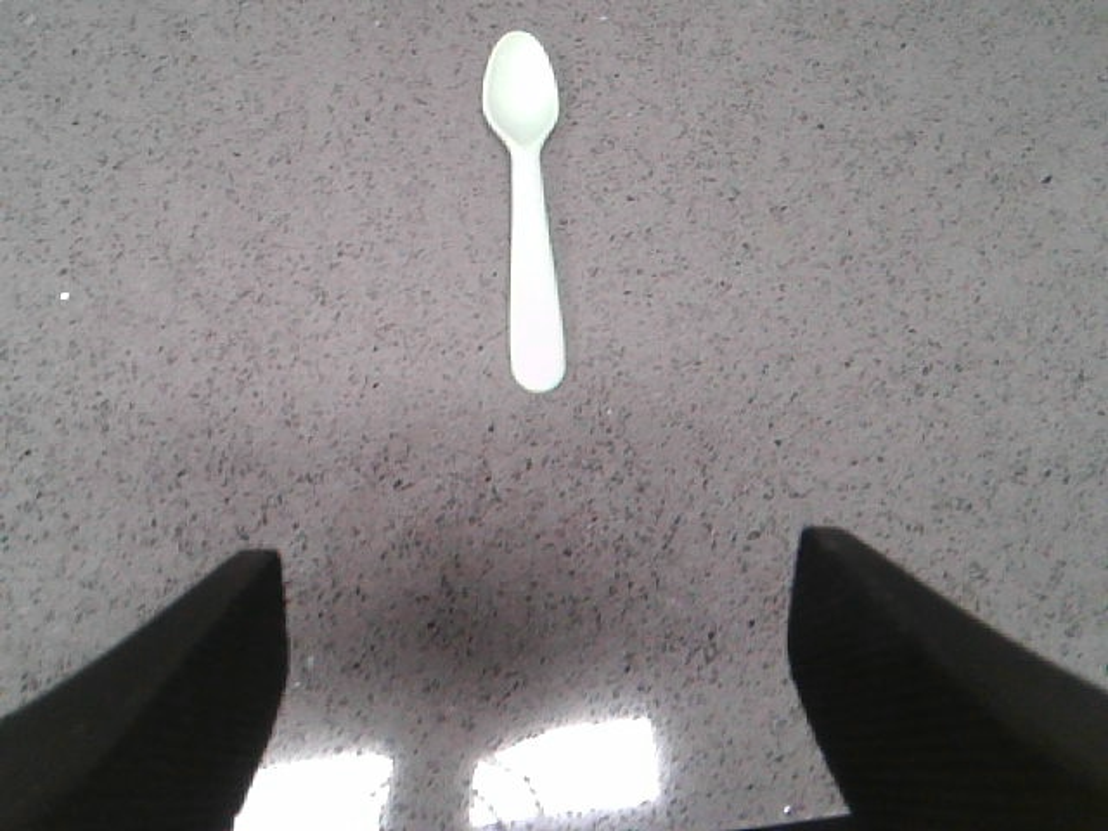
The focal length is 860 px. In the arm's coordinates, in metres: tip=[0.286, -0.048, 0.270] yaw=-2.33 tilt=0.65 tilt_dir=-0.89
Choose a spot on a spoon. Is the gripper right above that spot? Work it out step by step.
Spoon: at (527, 206)
Where the gripper would land: (470, 601)
Offset right in the picture ≈ 0.018 m
Offset up in the picture ≈ 0.155 m
Picture right, in the arm's axes = (cos(yaw), sin(yaw)) = (cos(-2.33), sin(-2.33)) = (-0.688, -0.725)
Picture up, in the arm's axes = (-sin(yaw), cos(yaw)) = (0.725, -0.688)
Move = offset right * picture right + offset up * picture up = 0.018 * (-0.688, -0.725) + 0.155 * (0.725, -0.688) = (0.100, -0.120) m
New position = tip + move = (0.286, -0.048) + (0.100, -0.120) = (0.386, -0.168) m
Length of the move = sqrt(0.100^2 + (-0.120)^2) = 0.156 m
Lined up (within 0.02 m)? 0.156 >= 0.02, so no
